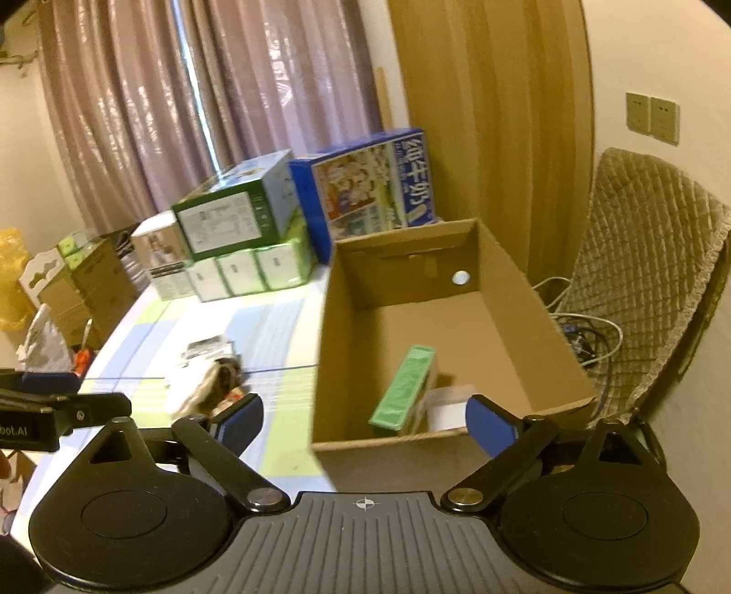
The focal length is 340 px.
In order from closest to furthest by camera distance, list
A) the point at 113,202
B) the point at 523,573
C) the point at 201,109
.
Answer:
the point at 523,573 → the point at 201,109 → the point at 113,202

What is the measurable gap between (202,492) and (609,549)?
7.4cm

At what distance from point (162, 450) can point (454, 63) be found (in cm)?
82.8

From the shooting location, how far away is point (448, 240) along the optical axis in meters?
0.484

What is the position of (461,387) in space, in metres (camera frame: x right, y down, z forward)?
(0.118, 0.086, 0.398)

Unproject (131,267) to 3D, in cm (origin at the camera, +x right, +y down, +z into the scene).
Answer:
(-117.6, -25.0, 142.9)

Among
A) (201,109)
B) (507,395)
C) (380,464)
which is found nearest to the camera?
(380,464)

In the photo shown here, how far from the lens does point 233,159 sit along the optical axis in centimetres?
142.9

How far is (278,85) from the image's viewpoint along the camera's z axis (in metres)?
1.238

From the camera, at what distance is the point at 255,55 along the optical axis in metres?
1.149

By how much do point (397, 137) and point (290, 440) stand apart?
578 mm

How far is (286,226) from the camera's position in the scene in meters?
0.651

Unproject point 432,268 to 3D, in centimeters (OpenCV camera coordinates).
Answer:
(10.4, -7.4, 51.4)

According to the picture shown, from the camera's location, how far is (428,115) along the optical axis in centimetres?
67.0

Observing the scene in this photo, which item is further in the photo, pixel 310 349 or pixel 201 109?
pixel 201 109

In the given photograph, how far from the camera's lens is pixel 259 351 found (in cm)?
53.6

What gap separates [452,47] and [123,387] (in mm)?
972

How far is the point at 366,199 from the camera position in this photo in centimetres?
64.0

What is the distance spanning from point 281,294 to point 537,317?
1.583 feet

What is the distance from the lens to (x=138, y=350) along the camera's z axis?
1.967 ft

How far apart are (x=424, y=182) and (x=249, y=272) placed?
0.419 meters

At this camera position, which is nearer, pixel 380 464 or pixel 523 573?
pixel 523 573

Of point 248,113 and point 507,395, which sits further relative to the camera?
point 248,113
